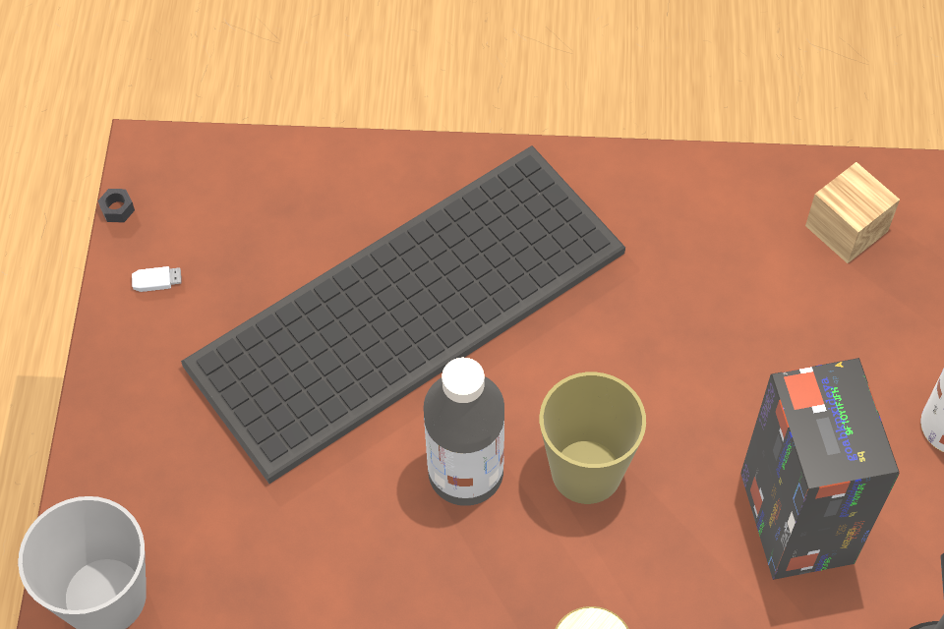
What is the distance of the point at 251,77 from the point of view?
2327 millimetres

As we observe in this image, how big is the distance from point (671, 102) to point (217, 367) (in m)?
1.062

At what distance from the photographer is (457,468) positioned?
130.0 centimetres

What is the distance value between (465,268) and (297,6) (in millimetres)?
1038

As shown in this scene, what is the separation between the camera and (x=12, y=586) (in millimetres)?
1974

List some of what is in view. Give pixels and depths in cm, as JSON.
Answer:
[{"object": "nut", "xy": [116, 198], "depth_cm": 149.8}, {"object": "keyboard", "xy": [400, 312], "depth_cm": 142.7}]

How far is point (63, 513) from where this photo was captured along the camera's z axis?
4.189 ft

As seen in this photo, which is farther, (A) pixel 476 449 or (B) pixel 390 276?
(B) pixel 390 276

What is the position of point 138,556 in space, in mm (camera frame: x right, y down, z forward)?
(-249, 180, 1295)

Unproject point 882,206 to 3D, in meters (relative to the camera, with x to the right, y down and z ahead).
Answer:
(0.339, -0.089, 1.435)

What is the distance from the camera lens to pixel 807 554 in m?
1.293

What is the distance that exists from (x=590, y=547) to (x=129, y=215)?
492 mm

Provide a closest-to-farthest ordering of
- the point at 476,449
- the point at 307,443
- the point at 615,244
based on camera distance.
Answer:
1. the point at 476,449
2. the point at 307,443
3. the point at 615,244

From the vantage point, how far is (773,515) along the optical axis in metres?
1.289

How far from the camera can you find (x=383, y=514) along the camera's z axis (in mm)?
1357

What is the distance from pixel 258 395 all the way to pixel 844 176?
51.8 centimetres

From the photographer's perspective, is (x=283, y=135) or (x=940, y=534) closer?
(x=940, y=534)

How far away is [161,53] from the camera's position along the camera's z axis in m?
2.348
